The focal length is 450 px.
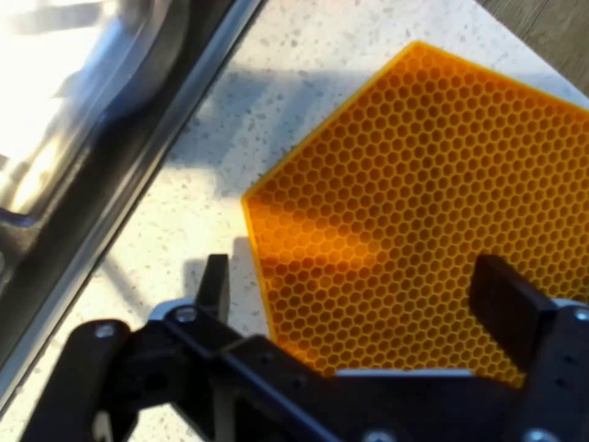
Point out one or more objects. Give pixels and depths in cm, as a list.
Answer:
- placemat (431,185): 19.8 cm

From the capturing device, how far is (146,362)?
108mm

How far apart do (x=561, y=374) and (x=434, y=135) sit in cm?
12.4

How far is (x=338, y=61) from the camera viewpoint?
188 millimetres

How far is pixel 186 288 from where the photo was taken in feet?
0.619

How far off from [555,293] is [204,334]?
0.182 meters

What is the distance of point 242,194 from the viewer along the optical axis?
0.187 metres

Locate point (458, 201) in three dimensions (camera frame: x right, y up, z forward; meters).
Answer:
(0.071, 0.009, 0.204)

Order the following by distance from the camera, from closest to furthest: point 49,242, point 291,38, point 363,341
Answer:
point 49,242
point 291,38
point 363,341

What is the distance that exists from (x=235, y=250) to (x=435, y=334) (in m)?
0.099

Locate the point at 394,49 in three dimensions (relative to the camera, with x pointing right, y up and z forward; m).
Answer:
(0.042, 0.072, 0.192)

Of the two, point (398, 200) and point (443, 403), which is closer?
point (443, 403)

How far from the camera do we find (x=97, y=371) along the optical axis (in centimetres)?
9.0

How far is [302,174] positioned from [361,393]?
11.4 cm

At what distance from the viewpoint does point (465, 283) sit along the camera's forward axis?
209 millimetres

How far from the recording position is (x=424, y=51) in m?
0.188

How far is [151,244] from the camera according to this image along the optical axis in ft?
0.599

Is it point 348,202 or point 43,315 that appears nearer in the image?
point 43,315
